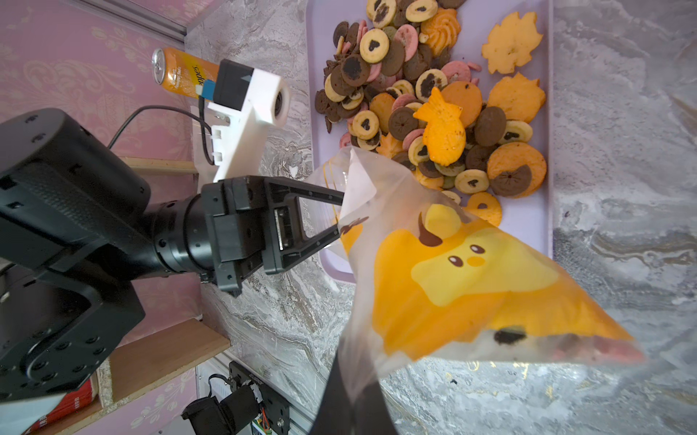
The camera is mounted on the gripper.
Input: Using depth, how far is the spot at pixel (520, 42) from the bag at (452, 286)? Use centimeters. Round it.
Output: It's about 22 centimeters.
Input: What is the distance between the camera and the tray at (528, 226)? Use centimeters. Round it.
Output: Estimated at 22 centimeters.
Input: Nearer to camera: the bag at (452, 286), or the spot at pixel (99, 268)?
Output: The bag at (452, 286), by the look of it.
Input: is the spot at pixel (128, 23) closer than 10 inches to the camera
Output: no
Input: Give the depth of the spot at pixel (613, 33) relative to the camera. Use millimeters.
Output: Somewhere near 184 millimeters.
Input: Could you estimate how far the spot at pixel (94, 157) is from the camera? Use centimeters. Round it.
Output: Close to 14 centimeters.
